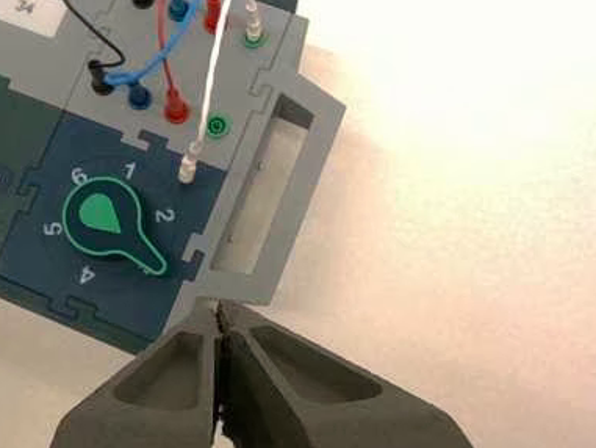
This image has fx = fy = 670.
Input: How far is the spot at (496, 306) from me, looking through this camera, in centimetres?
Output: 45.5
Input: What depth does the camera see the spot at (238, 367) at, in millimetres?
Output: 118
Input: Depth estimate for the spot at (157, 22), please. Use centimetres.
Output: 37.5
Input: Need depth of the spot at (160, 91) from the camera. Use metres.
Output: 0.368
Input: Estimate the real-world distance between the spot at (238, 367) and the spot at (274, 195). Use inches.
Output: 13.3
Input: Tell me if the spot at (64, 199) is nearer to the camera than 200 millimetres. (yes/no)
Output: no
